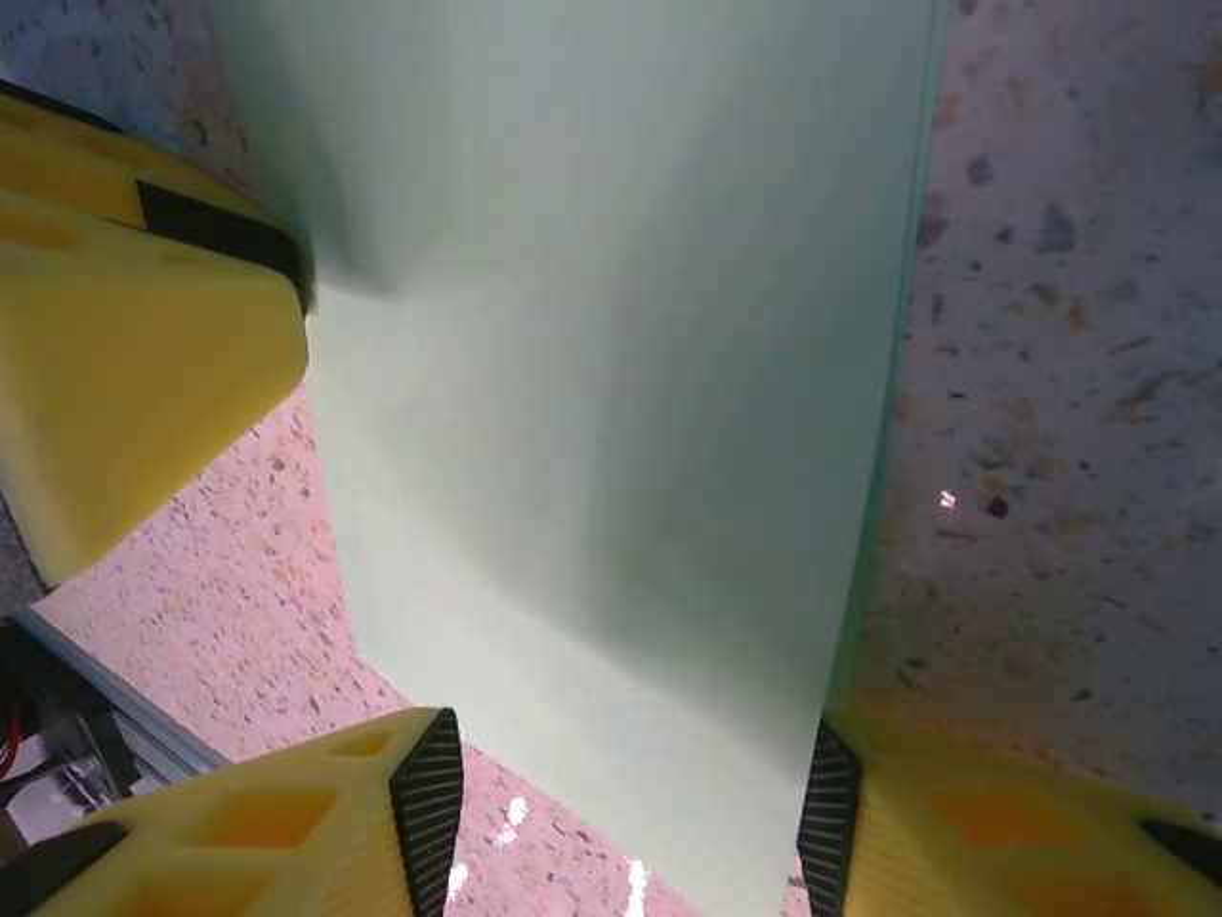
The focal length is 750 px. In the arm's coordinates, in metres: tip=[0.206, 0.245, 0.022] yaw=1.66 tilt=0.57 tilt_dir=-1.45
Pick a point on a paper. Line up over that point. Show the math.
Paper: at (611, 383)
Where the gripper would land: (685, 669)
Offset right in the picture ≈ -0.010 m
Offset up in the picture ≈ 0.041 m
Picture right, in the arm's axes = (cos(yaw), sin(yaw)) = (cos(1.66), sin(1.66)) = (-0.089, 0.996)
Picture up, in the arm's axes = (-sin(yaw), cos(yaw)) = (-0.996, -0.089)
Move = offset right × picture right + offset up × picture up = -0.010 × (-0.089, 0.996) + 0.041 × (-0.996, -0.089) = (-0.040, -0.014) m
Goal = tip + move = (0.206, 0.245) + (-0.040, -0.014) = (0.166, 0.231) m
Length of the move = √((-0.040)² + (-0.014)²) = 0.042 m
Lined up to begin with (within 0.02 m)? 0.042 ≥ 0.02, so no
